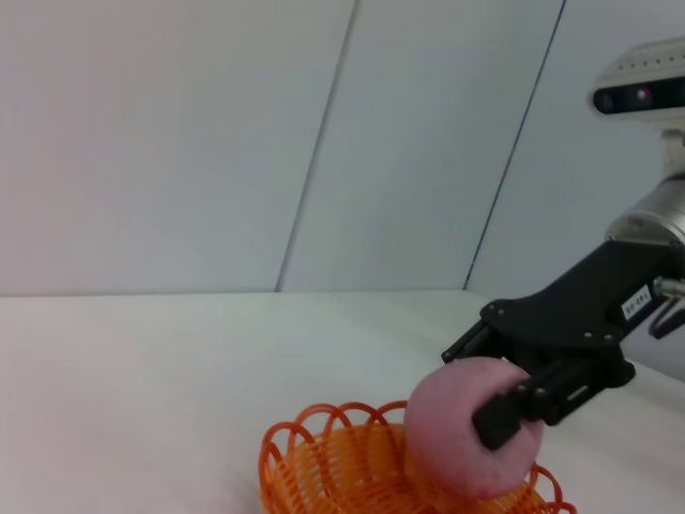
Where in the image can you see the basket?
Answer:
[343, 471]
